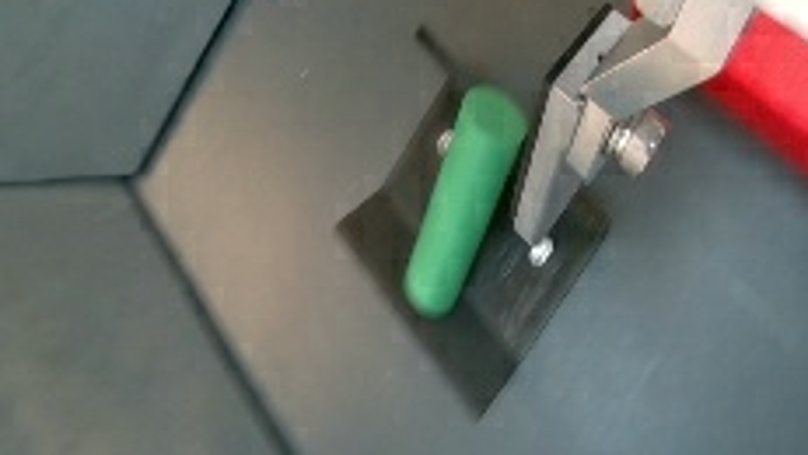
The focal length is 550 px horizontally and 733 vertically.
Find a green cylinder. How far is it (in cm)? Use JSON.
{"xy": [491, 131], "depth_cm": 25.5}
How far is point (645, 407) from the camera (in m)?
0.297
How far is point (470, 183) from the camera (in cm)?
26.7
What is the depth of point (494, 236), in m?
0.330
